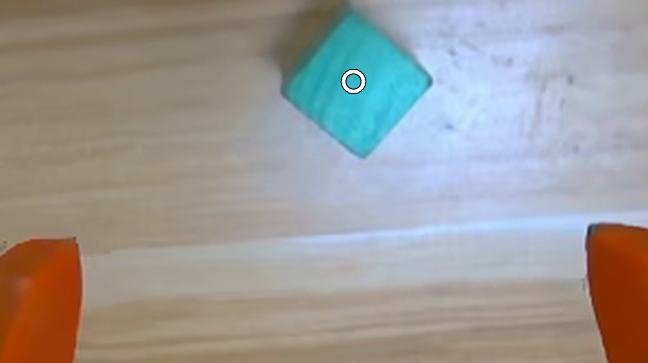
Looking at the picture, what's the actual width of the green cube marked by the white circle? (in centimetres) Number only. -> 4.0
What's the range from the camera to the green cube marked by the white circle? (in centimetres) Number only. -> 31.4
